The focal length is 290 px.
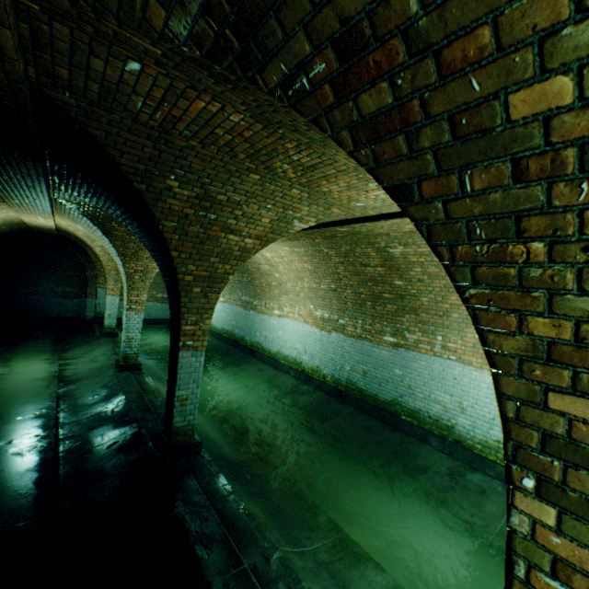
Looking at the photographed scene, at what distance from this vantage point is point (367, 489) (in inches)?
214

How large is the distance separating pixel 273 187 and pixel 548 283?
329 cm

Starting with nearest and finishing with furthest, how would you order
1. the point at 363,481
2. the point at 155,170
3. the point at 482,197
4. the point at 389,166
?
the point at 482,197 < the point at 389,166 < the point at 155,170 < the point at 363,481

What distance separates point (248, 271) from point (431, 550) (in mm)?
10107

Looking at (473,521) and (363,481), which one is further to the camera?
(363,481)

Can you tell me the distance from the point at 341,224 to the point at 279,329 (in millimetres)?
6557

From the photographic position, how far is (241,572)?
123 inches

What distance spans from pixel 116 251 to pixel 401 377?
26.8 feet

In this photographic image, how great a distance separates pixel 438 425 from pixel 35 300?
18.8m

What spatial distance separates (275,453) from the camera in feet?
20.5

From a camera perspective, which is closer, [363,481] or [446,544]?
[446,544]

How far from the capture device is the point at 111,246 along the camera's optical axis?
7992mm

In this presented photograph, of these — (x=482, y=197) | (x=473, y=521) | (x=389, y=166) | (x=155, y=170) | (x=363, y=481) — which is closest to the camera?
(x=482, y=197)

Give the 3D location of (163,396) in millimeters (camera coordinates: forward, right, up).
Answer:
(7363, -3279, -2543)

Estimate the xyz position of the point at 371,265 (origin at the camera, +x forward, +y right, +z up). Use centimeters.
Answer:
(715, 187, 70)

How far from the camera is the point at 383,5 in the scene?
873 millimetres

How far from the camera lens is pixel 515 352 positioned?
1153 mm

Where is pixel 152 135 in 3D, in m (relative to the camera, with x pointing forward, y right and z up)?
(2.78, -1.34, 1.50)

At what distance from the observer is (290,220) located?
4586 millimetres

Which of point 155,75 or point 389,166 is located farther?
point 155,75

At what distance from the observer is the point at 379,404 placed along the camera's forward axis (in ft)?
24.8

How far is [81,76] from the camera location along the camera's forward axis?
207cm

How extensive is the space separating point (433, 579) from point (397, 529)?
2.55ft
